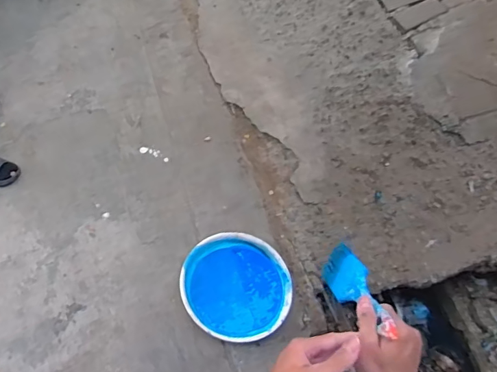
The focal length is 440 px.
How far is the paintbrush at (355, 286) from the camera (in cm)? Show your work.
Opposite edges: (333, 249), (395, 339)
Real span across the view ≈ 15.2 cm
Span in pixels = √((395 - 333)² + (339 - 249)²) = 109 px
Distance = focal length · real span / span in pixels = 440 · 15.2 / 109 = 61.4 cm
